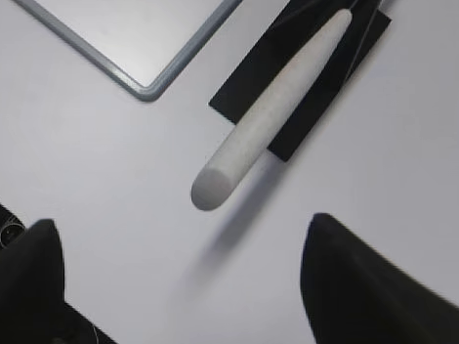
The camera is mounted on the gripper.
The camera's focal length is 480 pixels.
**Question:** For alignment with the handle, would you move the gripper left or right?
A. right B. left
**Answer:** A

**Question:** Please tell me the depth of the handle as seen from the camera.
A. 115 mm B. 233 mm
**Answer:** B

